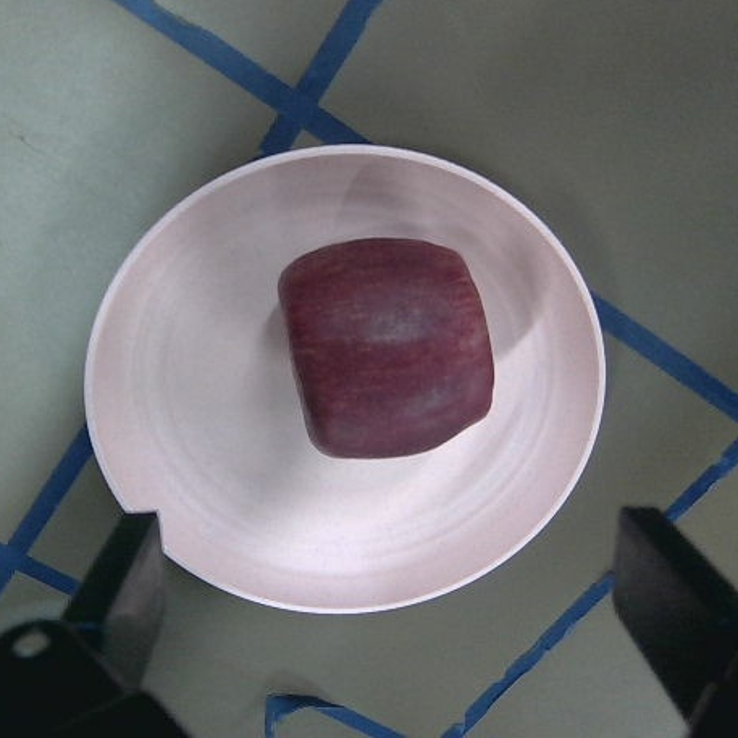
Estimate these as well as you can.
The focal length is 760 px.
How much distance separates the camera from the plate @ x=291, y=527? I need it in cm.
33.1
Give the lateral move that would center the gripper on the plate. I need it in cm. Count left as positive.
3.3
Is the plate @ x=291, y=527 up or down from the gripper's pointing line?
down
